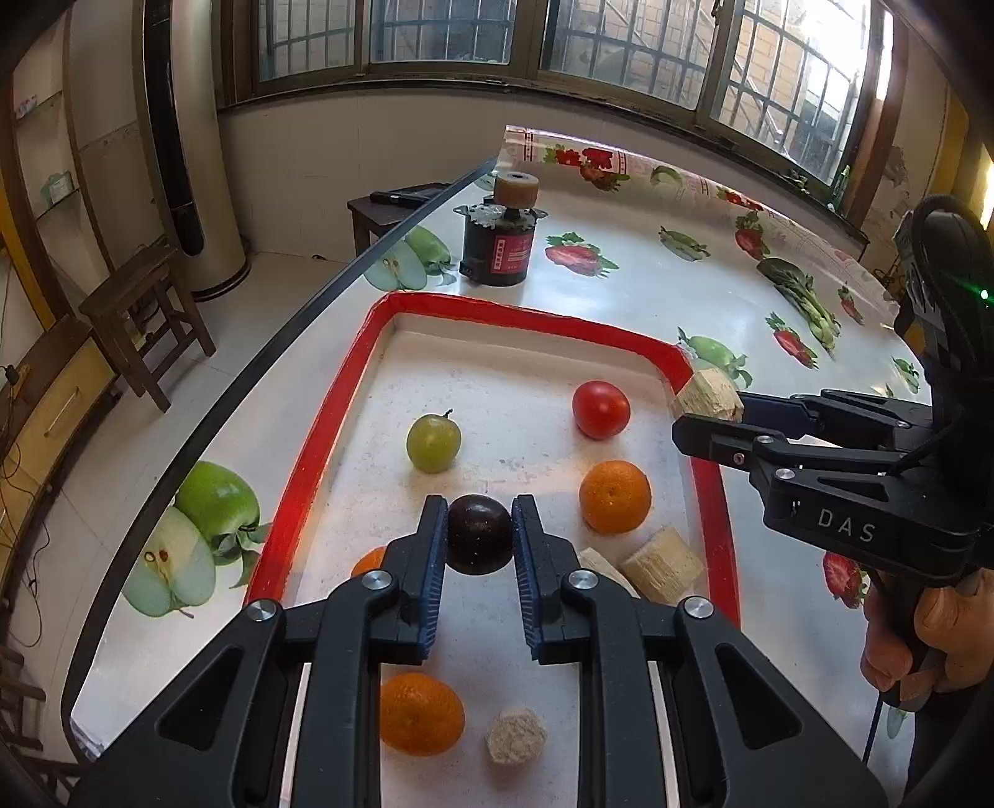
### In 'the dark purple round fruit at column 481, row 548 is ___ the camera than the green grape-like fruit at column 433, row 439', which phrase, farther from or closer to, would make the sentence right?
closer to

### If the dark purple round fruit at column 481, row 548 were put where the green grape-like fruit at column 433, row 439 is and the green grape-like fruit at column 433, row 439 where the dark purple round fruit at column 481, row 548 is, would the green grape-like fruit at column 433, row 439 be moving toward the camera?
yes

